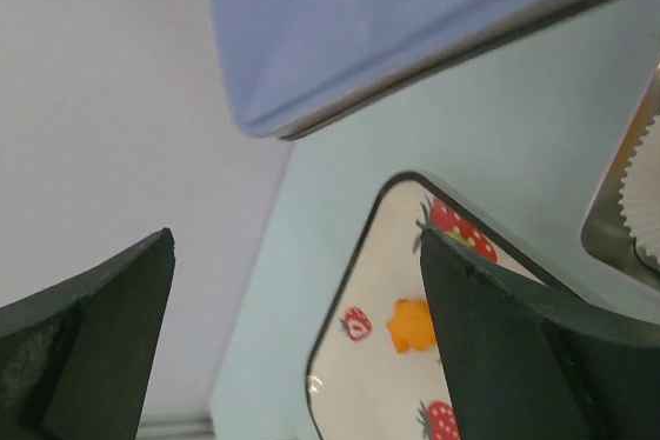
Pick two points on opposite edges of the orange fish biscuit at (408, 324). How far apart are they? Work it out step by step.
Actual span ≈ 3.6 cm
Edge pixels: (404, 300), (414, 349)
Span in pixels = √((414 - 404)² + (349 - 300)²) = 50 px
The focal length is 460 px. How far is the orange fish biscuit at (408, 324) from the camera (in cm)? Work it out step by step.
Distance from the camera = focal length · actual span / span in pixels = 460 · 3.6 / 50 = 33.1 cm
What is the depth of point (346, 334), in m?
0.436
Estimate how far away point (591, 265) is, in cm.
24.6
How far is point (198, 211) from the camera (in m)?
0.616
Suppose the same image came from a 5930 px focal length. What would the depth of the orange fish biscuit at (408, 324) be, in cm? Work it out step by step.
Distance from the camera = focal length · actual span / span in pixels = 5930 · 3.6 / 50 = 427.0 cm
